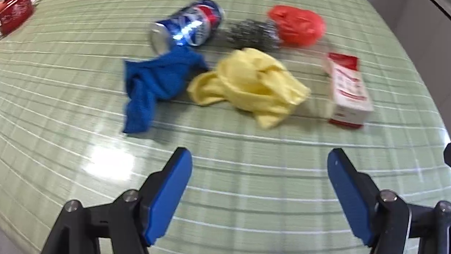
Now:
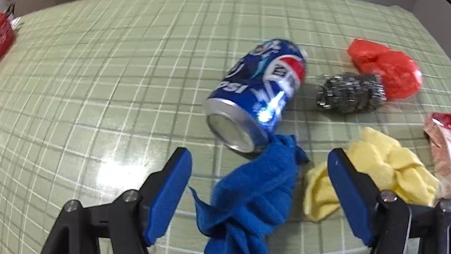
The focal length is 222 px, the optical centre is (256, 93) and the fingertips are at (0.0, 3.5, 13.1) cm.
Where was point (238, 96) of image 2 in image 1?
[165, 22]
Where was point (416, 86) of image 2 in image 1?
[316, 33]
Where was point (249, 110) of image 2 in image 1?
[170, 31]
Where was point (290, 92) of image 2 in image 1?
[199, 25]
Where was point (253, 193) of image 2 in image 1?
[152, 64]
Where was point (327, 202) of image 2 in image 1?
[212, 94]
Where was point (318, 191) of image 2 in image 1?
[206, 85]
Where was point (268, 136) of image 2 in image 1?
[178, 46]
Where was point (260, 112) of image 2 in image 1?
[176, 33]
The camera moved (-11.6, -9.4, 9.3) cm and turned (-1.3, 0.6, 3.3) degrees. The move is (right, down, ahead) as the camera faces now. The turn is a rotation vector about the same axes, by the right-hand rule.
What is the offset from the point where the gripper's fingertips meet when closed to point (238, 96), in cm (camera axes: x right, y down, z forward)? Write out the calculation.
Same point in image 1: (165, 22)
Lens distortion: too large to triangulate
Estimated depth ≈ 16.3 cm
Right of the camera = (x - centre x) · depth / focal length = (238 - 256) · 16.3 / 222 = -1.3 cm
Down from the camera = (y - centre y) · depth / focal length = (96 - 93) · 16.3 / 222 = 0.2 cm
Offset = (right, down, depth) - fingertips = (-1.3, 0.2, 16.3) - (0.0, 3.5, 13.1) = (-1.3, -3.3, 3.2) cm
Would closing now pinch that exact spot? no
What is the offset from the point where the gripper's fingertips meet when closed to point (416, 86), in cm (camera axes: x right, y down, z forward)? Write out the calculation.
Same point in image 1: (316, 33)
Lens distortion: too large to triangulate
Estimated depth ≈ 22.3 cm
Right of the camera ≈ 19.7 cm
Down from the camera ≈ -0.9 cm
Offset = (right, down, depth) - fingertips = (19.7, -0.9, 22.3) - (0.0, 3.5, 13.1) = (19.7, -4.4, 9.2) cm
Would closing now pinch that exact spot? no
